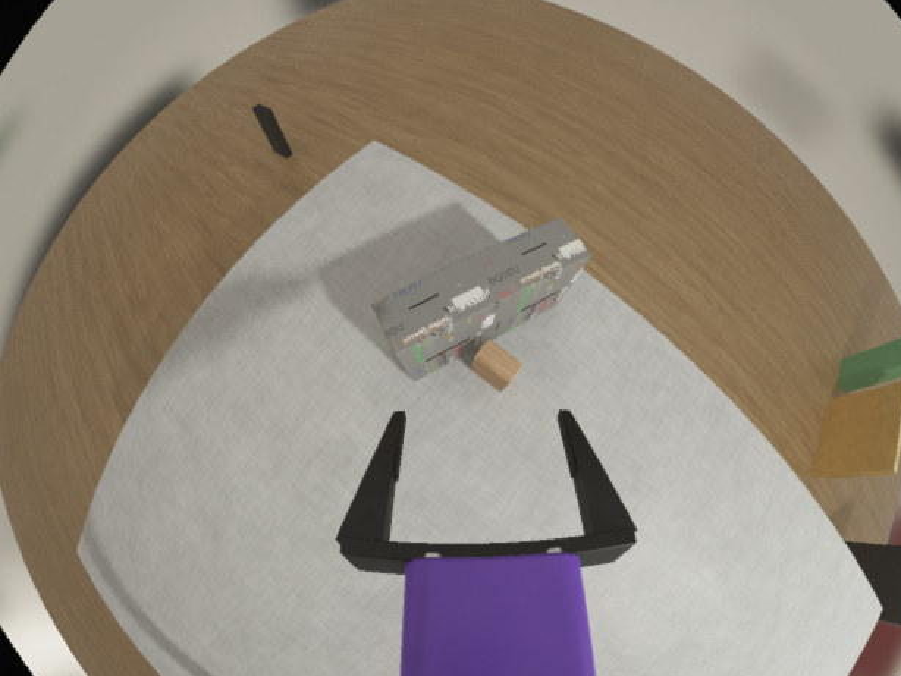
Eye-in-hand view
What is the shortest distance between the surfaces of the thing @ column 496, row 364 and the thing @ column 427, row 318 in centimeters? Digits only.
1.0
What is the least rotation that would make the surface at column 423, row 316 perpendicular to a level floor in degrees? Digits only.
90
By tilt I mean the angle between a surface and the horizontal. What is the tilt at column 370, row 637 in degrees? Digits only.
0
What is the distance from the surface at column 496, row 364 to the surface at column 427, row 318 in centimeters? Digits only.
8.7
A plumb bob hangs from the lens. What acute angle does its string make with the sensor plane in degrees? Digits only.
73
